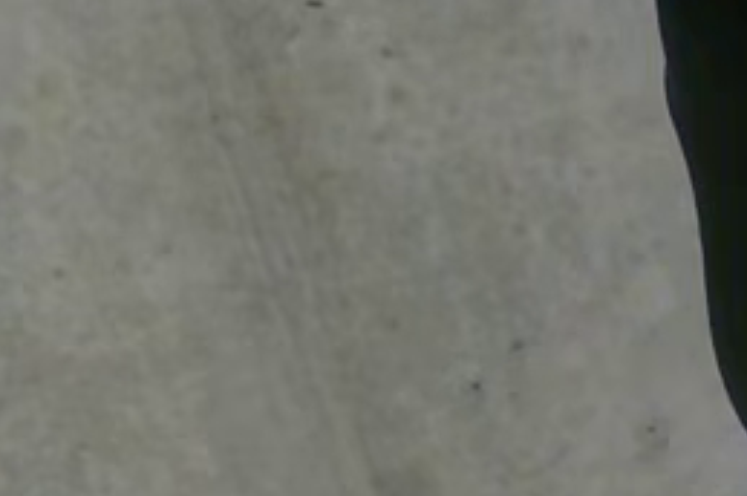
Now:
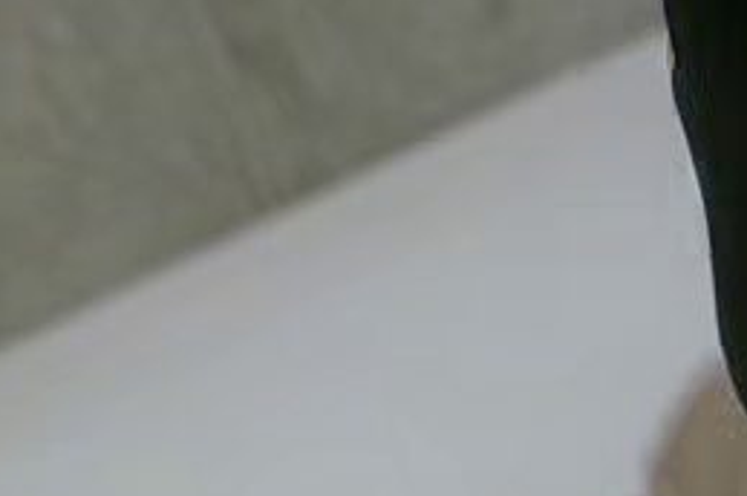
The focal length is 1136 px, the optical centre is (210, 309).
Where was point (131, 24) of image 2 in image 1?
[276, 456]
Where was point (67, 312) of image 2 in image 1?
out of view
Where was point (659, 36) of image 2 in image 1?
out of view
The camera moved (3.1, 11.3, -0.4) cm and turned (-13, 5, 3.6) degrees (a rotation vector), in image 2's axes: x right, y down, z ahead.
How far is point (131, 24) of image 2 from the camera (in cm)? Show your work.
Same point in image 1: (276, 456)
Lens distortion: small
Corrected for the turn = (276, 456) rotated by (13, -5, -3.6) degrees = (177, 196)
Disparity in y = 196 - 24 = 172 px
Pixels from centre = 196 - 309 = -113 px
Depth = (focal length * move down - pixels from centre * move ahead) / disparity = (1136 * 11.3 - (-113) * (-0.4)) / 172 = (12836.8 - 45.2) / 172 = 12791.6 / 172 = 74.4 cm
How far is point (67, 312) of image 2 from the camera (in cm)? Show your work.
Same point in image 1: out of view, so can't triangulate
Estimated depth: about 76.7 cm
